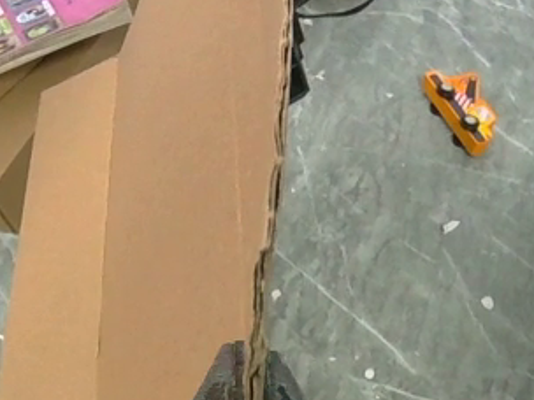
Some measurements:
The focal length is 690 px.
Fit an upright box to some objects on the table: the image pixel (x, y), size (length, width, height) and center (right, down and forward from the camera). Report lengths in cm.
orange toy car: [457, 99]; [8.6, 4.5, 2.5]; [16.6, -7.4, 60.2] cm

